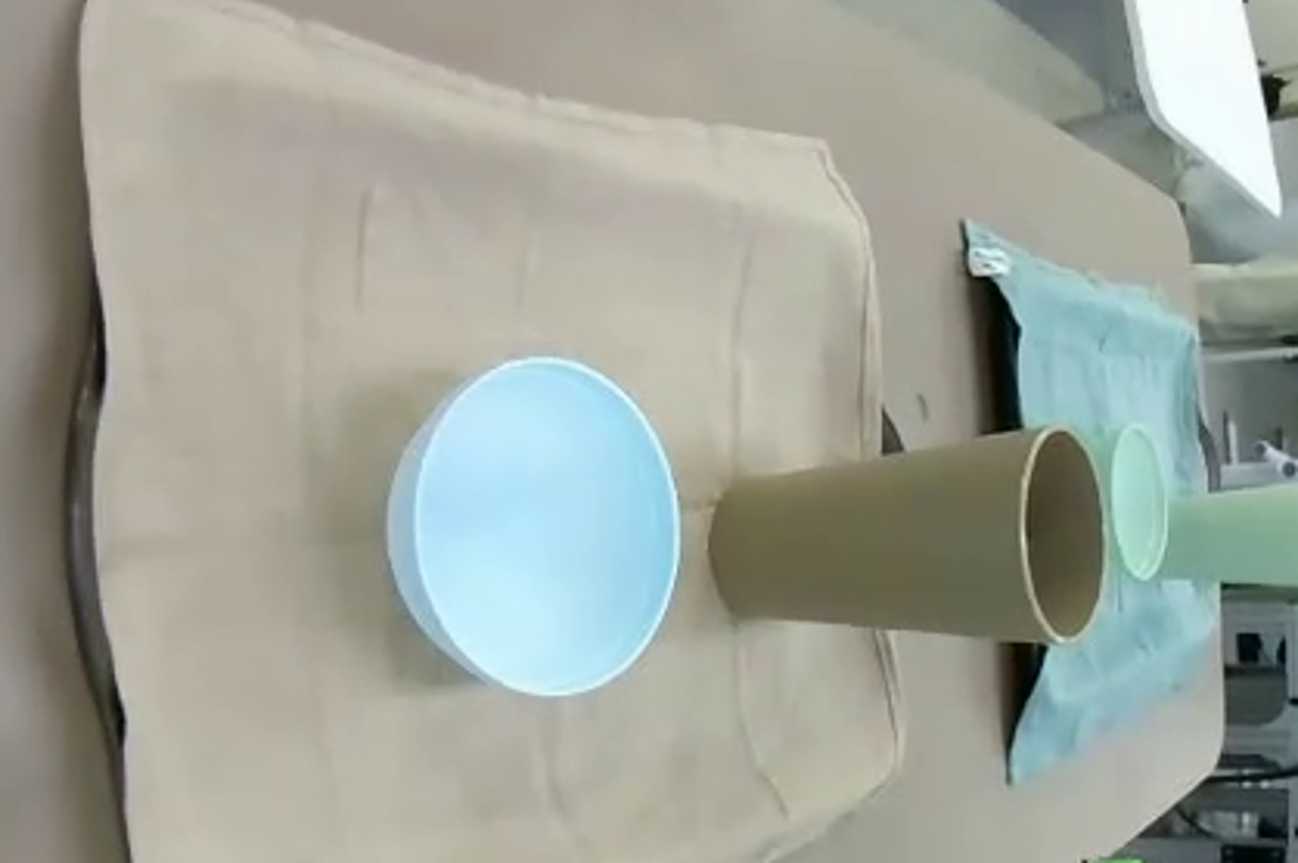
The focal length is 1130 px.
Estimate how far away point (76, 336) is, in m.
0.30
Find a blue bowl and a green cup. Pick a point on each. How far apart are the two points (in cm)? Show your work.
Blue bowl: at (535, 544), depth ≈ 40.0 cm
Green cup: at (1274, 532), depth ≈ 81.2 cm
Gap in the image plane ≈ 46.6 cm
Depth gap = 81.2 − 40.0 = 41.2 cm
Straight-line distance = √(gap in the image plane² + depth gap²) = √(46.6² + 41.2²) = 62.2 cm
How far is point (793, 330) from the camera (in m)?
0.61
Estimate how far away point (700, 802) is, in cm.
52.7
